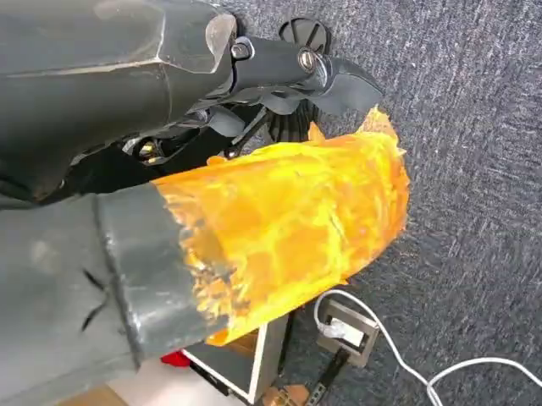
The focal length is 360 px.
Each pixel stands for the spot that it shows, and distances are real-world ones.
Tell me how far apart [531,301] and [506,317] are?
4.8 centimetres

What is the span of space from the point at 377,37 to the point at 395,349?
1.865 feet

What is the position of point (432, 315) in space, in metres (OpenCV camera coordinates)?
(0.291, 0.203, 0.636)

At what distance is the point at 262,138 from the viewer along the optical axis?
27.59 inches

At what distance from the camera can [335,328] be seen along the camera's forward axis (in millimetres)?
749

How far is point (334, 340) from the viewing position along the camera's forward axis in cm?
76.2

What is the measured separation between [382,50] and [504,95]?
0.633ft

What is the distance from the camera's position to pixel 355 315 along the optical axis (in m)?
0.720

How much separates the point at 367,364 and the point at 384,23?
64.2cm

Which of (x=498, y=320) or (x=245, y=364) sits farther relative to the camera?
(x=245, y=364)

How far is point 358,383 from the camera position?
0.758m

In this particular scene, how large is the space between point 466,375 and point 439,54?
0.555 m

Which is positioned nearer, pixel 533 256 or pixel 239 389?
pixel 533 256

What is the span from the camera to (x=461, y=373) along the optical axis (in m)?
0.632

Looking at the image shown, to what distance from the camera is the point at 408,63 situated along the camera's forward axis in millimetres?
554

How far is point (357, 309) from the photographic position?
0.714 meters

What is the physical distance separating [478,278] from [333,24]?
486mm

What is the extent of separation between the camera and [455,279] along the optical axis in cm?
59.9

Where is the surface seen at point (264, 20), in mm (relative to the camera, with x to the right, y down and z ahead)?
(-11, -332, 660)

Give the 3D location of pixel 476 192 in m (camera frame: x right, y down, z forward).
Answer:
(0.322, -0.017, 0.550)

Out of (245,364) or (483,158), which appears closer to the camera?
(483,158)
